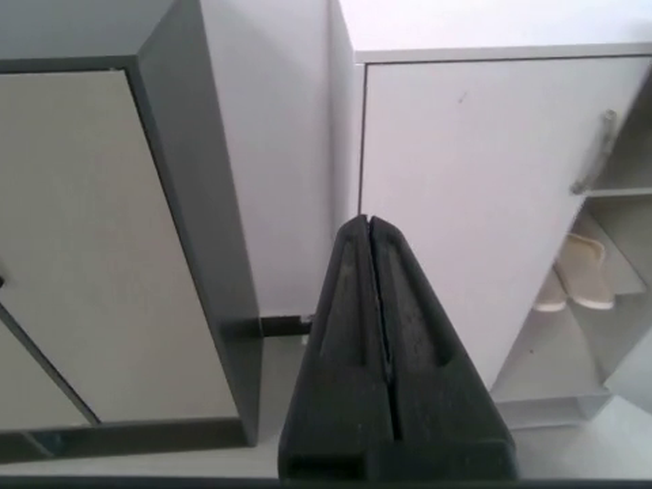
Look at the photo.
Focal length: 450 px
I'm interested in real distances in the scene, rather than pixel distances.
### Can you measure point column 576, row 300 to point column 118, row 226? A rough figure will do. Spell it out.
Six hundred forty-one millimetres

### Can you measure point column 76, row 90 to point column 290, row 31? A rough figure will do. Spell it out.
Three hundred thirty millimetres

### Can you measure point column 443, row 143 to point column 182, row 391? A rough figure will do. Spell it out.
Five hundred forty-three millimetres

